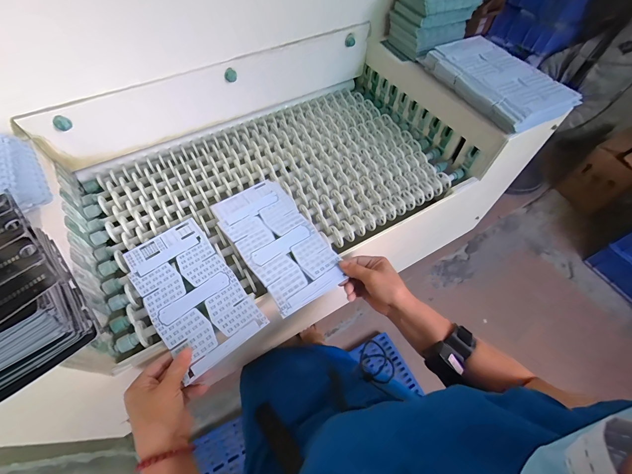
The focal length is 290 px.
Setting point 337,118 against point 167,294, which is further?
point 337,118

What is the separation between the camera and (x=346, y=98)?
2.470 feet

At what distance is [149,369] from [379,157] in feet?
1.831

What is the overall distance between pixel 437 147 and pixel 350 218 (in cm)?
29.4

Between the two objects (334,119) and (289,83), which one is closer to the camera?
(334,119)

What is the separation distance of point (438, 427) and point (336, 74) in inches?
31.53

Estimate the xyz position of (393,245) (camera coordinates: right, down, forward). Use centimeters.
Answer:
(26.1, 2.9, 97.2)

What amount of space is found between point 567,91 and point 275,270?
1.928ft

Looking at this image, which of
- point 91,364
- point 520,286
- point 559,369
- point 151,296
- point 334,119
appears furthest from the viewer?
point 520,286

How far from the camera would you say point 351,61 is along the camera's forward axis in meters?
0.734

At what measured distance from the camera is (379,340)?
2.090 ft

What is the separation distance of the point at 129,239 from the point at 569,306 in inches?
73.66

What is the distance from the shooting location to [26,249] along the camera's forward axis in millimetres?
284

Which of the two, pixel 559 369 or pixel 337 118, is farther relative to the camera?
pixel 559 369

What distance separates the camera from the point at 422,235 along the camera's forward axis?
928 mm

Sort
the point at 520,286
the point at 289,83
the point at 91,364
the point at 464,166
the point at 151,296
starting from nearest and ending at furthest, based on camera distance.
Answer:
the point at 91,364 → the point at 151,296 → the point at 464,166 → the point at 289,83 → the point at 520,286

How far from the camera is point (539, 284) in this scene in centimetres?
150.3

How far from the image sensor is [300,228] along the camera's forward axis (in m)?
0.511

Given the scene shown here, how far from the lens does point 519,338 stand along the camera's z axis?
1.448m

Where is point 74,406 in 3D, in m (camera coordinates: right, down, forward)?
(-0.600, 0.422, 0.722)

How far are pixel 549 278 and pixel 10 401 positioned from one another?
81.20 inches

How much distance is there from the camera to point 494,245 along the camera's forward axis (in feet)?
5.282

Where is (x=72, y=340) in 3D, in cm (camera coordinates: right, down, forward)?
(-26.1, 11.1, 31.0)
